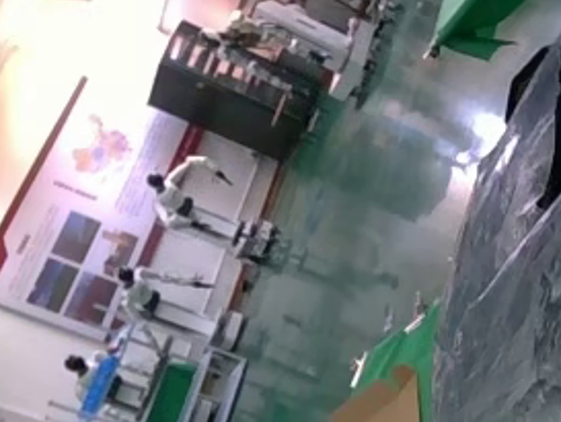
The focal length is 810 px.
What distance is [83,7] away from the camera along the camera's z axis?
9313 millimetres

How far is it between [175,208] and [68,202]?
4.191 feet

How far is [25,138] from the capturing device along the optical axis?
8638mm

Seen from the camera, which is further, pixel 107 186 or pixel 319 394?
pixel 107 186

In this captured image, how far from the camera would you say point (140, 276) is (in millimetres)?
7436

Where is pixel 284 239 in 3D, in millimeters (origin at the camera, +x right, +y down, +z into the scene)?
(54, 275, 7610)

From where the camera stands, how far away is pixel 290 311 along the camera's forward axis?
608.1 cm

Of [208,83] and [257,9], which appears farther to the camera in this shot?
[208,83]

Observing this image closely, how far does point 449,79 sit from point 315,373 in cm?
187.2

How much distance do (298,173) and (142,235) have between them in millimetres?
1716

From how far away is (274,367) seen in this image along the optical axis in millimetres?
5880

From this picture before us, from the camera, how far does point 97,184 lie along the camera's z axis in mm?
8611

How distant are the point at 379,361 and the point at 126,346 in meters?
5.85

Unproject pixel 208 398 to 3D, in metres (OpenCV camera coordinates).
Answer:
(-0.610, 1.618, 7.014)

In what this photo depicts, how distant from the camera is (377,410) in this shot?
126.3cm

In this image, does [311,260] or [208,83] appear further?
[208,83]

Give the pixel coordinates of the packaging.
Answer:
(525, 301)

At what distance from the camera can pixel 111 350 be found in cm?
676.9
